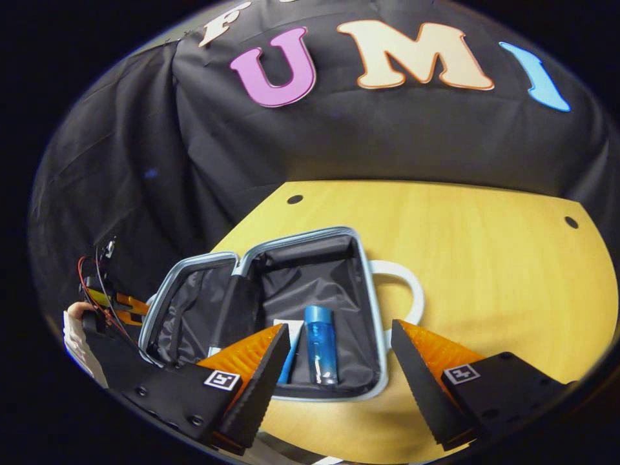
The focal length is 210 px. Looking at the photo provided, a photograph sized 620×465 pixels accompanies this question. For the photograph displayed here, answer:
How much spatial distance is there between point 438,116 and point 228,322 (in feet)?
2.19

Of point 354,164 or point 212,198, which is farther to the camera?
point 212,198

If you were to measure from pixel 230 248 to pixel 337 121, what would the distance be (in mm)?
511

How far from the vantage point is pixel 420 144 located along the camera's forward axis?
0.46 m

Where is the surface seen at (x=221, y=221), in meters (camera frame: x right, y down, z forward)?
(-0.475, -0.067, 1.044)

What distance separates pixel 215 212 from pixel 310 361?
984 mm

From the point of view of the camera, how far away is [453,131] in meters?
0.38

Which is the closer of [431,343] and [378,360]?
[431,343]

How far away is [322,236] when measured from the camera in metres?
0.38

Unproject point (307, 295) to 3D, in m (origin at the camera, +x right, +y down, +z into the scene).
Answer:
(-0.006, 0.121, 0.339)

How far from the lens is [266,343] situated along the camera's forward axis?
11.5 centimetres

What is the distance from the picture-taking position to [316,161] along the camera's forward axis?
2.177 ft

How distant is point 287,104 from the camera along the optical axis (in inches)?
20.75

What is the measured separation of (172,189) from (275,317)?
914mm

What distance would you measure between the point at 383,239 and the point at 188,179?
96.5 centimetres

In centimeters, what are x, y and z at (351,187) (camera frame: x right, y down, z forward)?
(13.2, -16.6, 65.0)

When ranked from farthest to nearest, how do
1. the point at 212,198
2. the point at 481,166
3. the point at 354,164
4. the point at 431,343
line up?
the point at 212,198 → the point at 354,164 → the point at 481,166 → the point at 431,343

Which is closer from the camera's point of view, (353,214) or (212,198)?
(353,214)

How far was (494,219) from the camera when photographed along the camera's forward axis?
1.174 ft

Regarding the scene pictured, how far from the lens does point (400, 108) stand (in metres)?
0.41

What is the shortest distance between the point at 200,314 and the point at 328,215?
41.3cm

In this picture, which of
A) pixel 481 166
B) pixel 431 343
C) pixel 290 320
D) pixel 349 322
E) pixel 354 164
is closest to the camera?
pixel 431 343

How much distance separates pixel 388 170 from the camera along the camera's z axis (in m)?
0.57
